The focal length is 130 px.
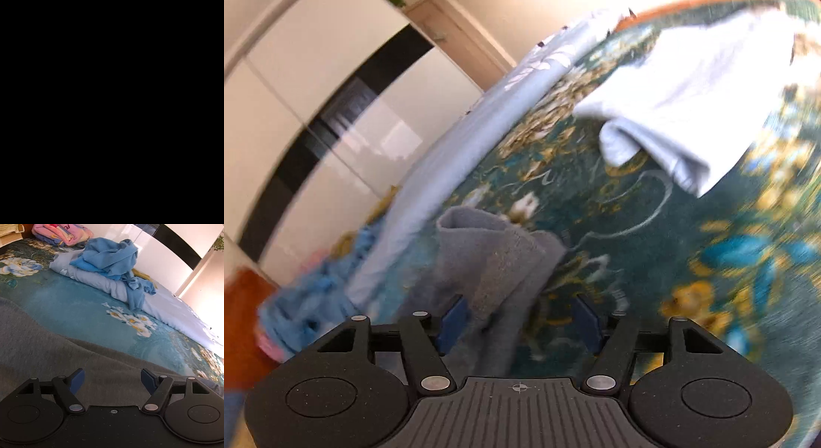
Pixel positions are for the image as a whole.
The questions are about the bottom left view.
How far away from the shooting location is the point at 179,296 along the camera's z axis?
321.0 cm

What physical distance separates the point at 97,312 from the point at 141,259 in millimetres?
1624

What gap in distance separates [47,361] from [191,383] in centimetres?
17.1

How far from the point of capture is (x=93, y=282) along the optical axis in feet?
1.418

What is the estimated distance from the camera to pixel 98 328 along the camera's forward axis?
31.2 cm

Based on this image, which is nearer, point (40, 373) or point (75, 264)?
point (40, 373)

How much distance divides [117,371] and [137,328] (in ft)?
0.713

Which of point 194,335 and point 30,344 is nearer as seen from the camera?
point 30,344

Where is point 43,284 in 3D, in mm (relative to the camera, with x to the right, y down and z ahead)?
(-206, -155, 324)

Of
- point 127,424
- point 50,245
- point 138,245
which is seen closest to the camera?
point 127,424

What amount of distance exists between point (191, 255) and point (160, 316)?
1.779 m

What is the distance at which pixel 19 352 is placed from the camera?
0.461 feet

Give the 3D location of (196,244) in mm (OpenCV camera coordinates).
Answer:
(1292, -1421, 1265)

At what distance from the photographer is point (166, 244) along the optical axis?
1361 mm

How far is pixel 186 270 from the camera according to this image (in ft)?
5.234

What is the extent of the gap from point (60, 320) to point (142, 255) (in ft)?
5.728

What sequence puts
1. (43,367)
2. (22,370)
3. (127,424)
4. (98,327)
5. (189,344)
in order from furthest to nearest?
(189,344) → (98,327) → (43,367) → (22,370) → (127,424)

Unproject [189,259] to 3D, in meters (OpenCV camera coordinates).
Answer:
(1.202, -1.203, 1.460)

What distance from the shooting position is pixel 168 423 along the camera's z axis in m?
0.045

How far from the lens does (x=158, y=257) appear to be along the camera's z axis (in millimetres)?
1513

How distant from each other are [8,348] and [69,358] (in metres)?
0.096

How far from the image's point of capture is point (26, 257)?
0.396 metres

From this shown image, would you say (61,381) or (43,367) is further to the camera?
(43,367)
